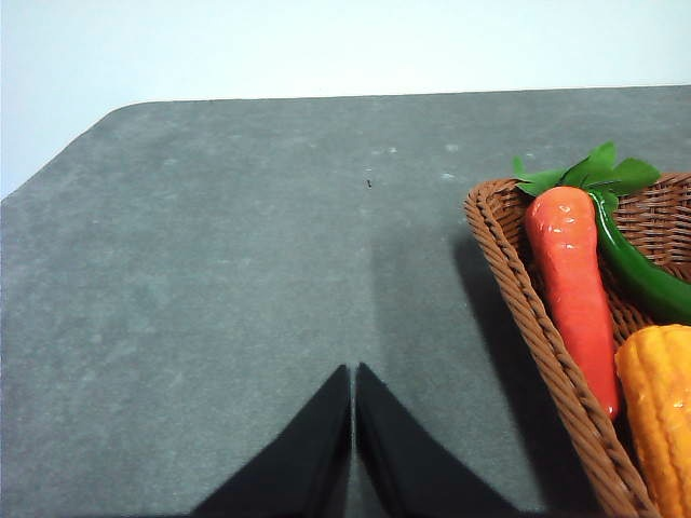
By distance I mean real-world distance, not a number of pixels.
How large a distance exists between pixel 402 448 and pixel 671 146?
585 millimetres

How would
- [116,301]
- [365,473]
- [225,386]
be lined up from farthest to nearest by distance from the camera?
[116,301], [225,386], [365,473]

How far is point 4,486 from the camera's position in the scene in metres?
0.226

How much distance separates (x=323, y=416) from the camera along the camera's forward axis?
3.81 inches

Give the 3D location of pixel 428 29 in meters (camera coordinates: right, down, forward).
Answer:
(0.093, -0.311, 0.670)

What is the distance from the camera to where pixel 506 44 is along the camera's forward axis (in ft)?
2.255

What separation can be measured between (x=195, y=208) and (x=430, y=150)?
261mm

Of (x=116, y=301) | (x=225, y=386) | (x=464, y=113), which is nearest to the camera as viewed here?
(x=225, y=386)

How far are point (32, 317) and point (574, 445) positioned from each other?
329 mm

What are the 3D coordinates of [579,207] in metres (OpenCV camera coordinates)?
(0.130, -0.030, 0.292)

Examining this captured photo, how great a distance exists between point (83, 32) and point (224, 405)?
0.624 m

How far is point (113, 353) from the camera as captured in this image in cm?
29.6

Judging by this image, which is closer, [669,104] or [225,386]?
[225,386]

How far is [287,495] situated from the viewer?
0.233ft

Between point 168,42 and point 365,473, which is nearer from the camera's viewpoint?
point 365,473

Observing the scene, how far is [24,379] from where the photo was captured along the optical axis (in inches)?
11.05

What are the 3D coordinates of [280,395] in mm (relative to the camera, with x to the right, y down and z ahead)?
(-43, 75, 268)

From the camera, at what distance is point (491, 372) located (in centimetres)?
27.7

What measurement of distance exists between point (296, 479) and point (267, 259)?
31.0cm

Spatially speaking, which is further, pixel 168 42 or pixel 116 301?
pixel 168 42

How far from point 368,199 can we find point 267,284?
0.487ft

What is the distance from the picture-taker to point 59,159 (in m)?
0.557

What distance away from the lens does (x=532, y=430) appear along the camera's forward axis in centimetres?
24.6
